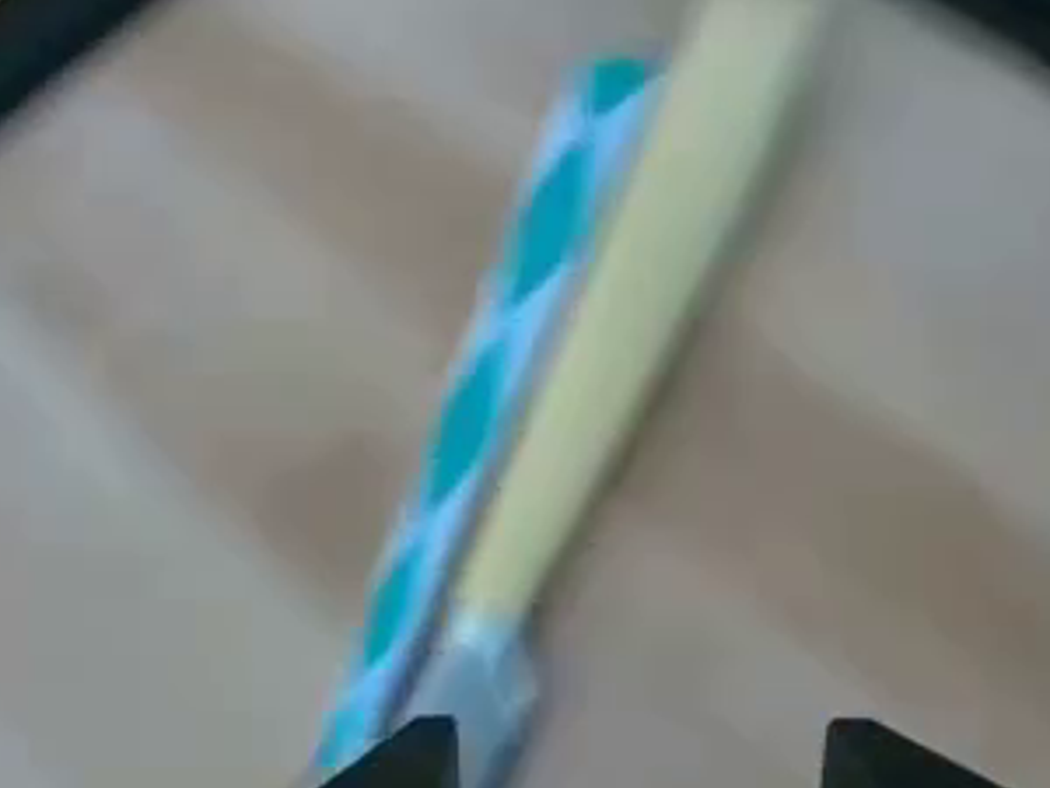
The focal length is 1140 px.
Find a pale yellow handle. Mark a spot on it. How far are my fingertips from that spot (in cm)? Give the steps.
Where the fingertips would meet: pixel (647, 766), depth ≈ 11.0 cm
Pale yellow handle: pixel (747, 54), depth ≈ 17.6 cm
Ahead = object depth − fingertip depth = 17.6 − 11.0 = 6.6 cm
Right of the fingertips ≈ 2.2 cm
Down from the fingertips ≈ -9.9 cm
Straight-line distance = √(ahead² + right² + down²) = √(6.6² + 2.2² + (-9.9)²) = 12.1 cm
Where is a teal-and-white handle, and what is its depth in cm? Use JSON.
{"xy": [589, 134], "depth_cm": 17.9}
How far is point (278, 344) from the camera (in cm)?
19.0
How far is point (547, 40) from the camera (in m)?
0.199
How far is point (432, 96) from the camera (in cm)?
20.0
